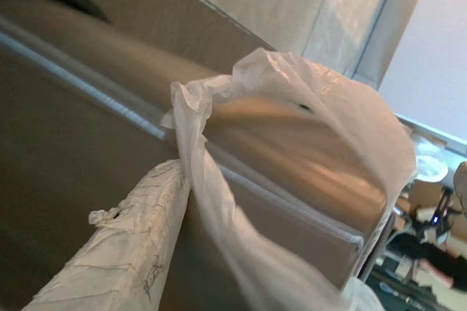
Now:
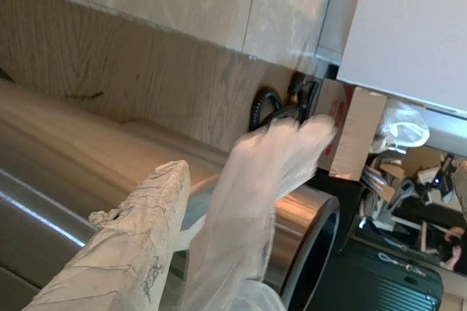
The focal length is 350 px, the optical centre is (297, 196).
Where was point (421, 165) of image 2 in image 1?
[419, 204]
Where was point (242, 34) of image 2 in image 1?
[302, 47]
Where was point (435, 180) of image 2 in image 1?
[433, 219]
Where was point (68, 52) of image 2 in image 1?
[171, 35]
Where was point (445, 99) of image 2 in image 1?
out of view
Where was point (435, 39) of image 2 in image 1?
out of view
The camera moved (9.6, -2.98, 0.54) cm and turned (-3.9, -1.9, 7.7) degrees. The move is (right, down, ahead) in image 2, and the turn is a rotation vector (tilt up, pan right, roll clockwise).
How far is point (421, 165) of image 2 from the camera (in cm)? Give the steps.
In image 1: (419, 204)
Lens distortion: small
With the camera's turn undone = (419, 204) rotated by (3.9, 1.9, -7.7) degrees = (431, 163)
Parallax in x = 431 - 421 = 10 px
Pixels from centre = 431 - 297 = 134 px
Depth = (focal length * move right - pixels from centre * move ahead) / parallax = (350 * 9.6 - 134 * 0.54) / 10 = (3360 - 72.36) / 10 = 3287.64 / 10 = 328.8 cm
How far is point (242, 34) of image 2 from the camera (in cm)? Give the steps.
In image 1: (302, 47)
Lens distortion: small
With the camera's turn undone = (302, 47) rotated by (3.9, 1.9, -7.7) degrees = (292, 18)
Parallax in x = 292 - 242 = 50 px
Pixels from centre = 292 - 297 = -5 px
Depth = (focal length * move right - pixels from centre * move ahead) / parallax = (350 * 9.6 - (-5) * 0.54) / 50 = (3360 - (-2.7)) / 50 = 3362.7 / 50 = 67.3 cm
